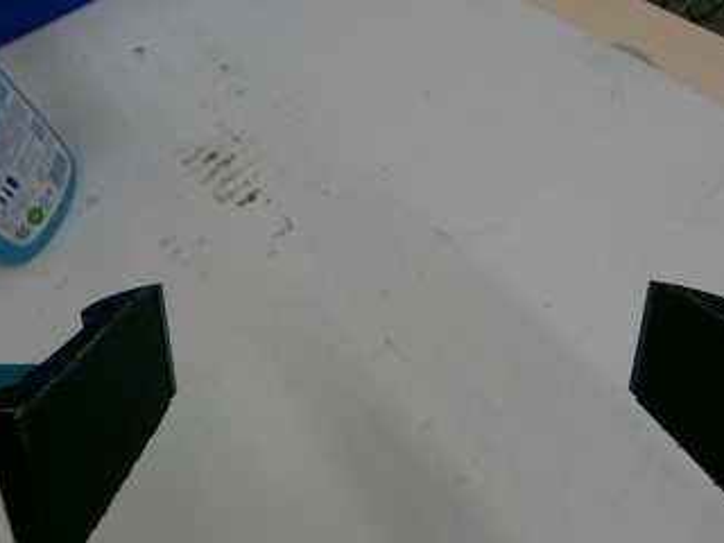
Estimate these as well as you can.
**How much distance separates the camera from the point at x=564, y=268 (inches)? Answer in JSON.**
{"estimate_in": 10.6}

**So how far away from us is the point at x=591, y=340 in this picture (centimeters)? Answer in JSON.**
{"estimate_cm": 24.9}

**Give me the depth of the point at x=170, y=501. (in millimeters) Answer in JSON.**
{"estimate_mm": 222}

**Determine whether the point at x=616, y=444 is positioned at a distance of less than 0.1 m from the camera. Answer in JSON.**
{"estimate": false}

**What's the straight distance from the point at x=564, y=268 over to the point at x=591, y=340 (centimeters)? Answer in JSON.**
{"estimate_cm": 4.2}

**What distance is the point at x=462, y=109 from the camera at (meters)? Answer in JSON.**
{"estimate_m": 0.326}

